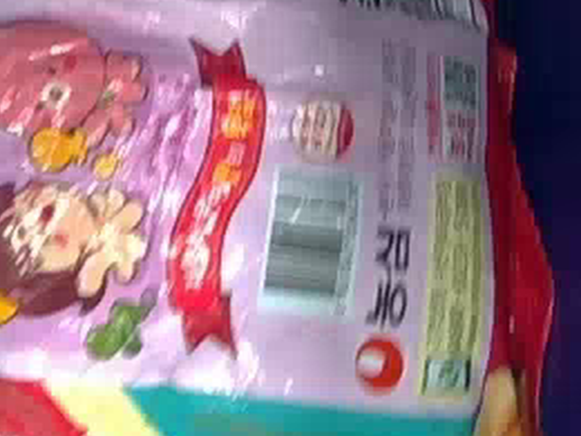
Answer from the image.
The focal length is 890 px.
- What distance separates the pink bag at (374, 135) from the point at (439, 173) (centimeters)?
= 1.8
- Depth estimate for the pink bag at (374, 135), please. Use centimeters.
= 19.7
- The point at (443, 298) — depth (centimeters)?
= 20.3
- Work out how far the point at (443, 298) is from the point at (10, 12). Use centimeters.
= 11.3
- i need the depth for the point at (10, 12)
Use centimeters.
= 17.8
